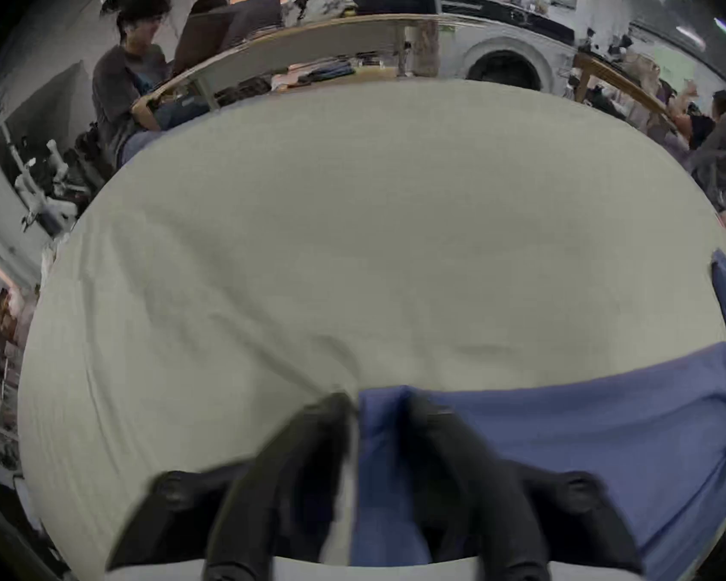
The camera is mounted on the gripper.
Depth of the point at <549, 253> from the viewer? Answer in cm. Answer in JSON.
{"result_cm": 14.4}
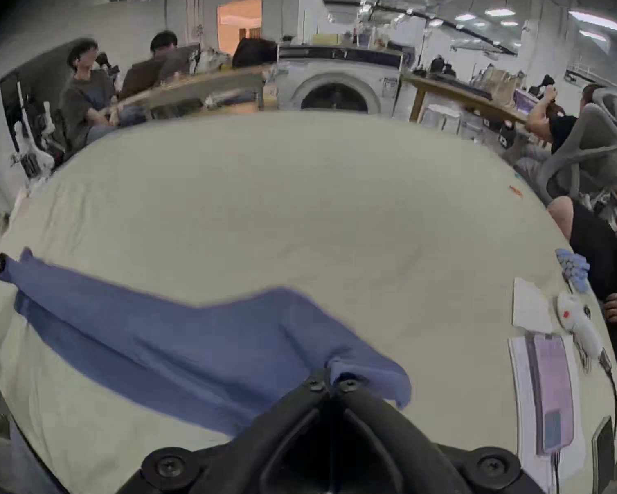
Depth of the point at <273, 260> from the viewer? Answer in cm. Answer in JSON.
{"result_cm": 28.1}
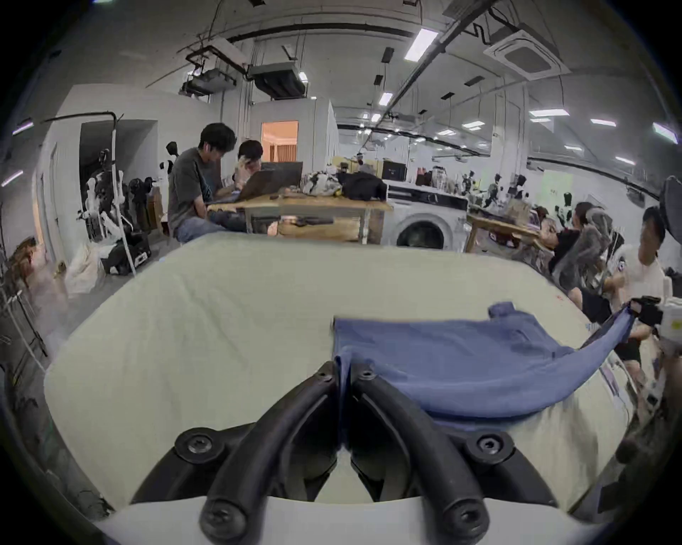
Depth of the point at <313, 226> from the viewer? Answer in cm. Answer in JSON.
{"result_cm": 164.9}
